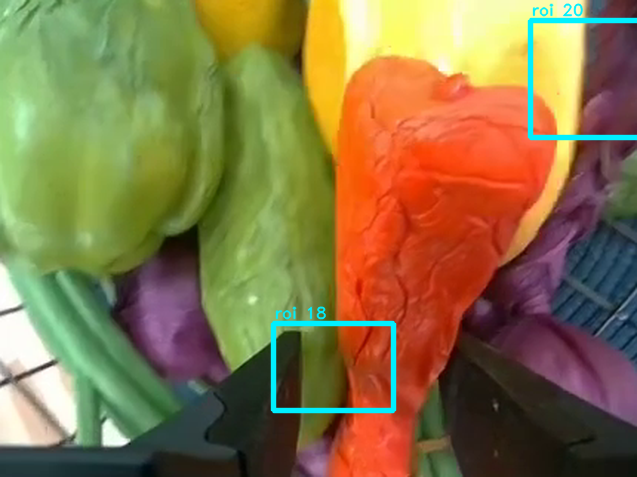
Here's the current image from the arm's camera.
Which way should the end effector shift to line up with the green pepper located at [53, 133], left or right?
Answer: Left.
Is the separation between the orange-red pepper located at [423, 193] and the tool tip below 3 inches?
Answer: Yes.
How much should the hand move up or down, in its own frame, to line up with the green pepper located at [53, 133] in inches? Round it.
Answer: 2 inches up.
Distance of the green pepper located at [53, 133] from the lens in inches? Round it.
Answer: Around 4 inches.
